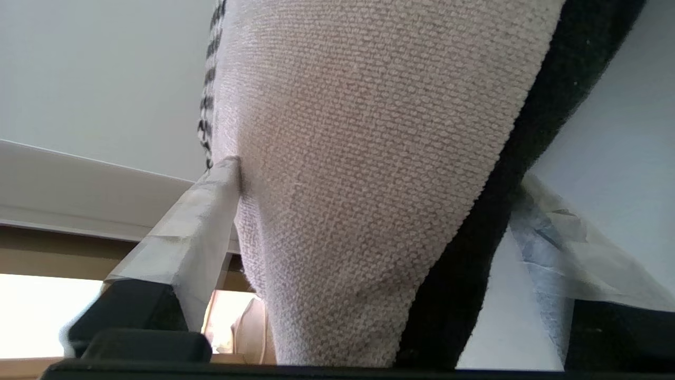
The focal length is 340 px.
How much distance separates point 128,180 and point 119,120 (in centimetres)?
8.8

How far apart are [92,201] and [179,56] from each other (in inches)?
9.43

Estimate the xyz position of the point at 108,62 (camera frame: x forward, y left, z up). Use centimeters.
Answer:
(43.7, 29.6, 16.6)

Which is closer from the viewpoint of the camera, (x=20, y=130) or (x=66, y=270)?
(x=20, y=130)

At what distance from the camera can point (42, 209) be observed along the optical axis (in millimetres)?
458

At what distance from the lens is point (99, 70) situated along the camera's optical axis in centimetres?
43.5

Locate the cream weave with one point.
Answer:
(369, 105)

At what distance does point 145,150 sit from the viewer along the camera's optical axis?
0.481 m

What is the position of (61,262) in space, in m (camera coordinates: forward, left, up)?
(0.579, 0.474, -0.123)

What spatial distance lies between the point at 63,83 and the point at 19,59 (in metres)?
0.044

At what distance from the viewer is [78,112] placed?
0.436 m

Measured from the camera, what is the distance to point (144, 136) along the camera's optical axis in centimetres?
47.6

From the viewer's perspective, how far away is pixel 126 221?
508 mm

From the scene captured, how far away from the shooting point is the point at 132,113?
0.463m

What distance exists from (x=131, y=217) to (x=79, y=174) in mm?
89

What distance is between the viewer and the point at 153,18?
44.6 cm
